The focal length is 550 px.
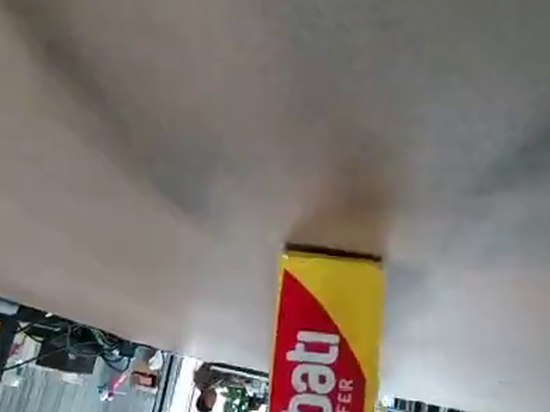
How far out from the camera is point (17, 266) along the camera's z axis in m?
0.40

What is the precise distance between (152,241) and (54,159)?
0.276ft

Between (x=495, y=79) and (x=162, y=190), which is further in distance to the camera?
(x=162, y=190)

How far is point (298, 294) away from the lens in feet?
0.61

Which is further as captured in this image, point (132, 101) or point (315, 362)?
point (315, 362)

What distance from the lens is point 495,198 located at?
125 millimetres

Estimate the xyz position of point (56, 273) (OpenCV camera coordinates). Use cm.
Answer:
(-16.5, 5.1, 40.1)

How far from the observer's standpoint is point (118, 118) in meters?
0.12

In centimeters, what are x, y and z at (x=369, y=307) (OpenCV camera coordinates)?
(3.1, 3.4, 18.1)

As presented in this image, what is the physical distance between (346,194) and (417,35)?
0.06 metres

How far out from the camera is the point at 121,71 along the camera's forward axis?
103 mm

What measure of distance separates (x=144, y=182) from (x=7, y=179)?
0.06m

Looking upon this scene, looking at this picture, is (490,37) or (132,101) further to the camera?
(132,101)

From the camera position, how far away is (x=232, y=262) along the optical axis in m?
0.24

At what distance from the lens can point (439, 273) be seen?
19.5cm

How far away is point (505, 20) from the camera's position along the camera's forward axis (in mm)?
73

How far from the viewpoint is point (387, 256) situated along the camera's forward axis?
187 mm

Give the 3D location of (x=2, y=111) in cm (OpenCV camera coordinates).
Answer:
(-6.7, -2.3, 13.1)

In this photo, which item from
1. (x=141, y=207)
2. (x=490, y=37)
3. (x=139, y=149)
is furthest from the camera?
(x=141, y=207)

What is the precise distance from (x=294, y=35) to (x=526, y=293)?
6.01 inches

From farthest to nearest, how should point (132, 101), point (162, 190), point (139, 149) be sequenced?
point (162, 190) → point (139, 149) → point (132, 101)

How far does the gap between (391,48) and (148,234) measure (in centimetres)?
16.0
